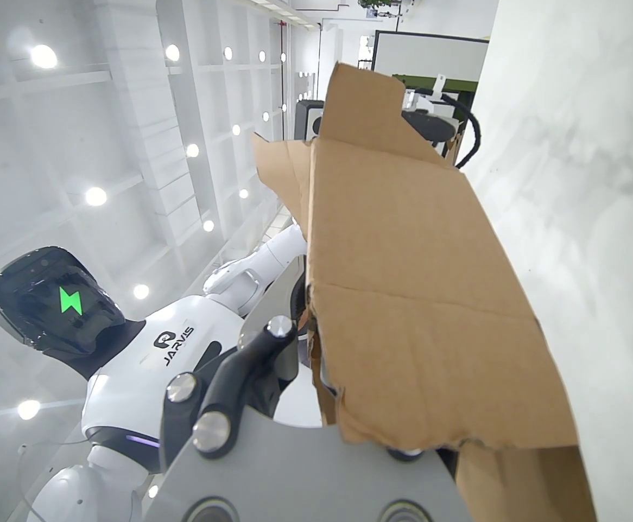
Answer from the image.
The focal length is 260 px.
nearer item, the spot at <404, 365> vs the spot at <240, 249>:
The spot at <404, 365>
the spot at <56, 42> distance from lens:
2.7 m
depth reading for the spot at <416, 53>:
1.4 m
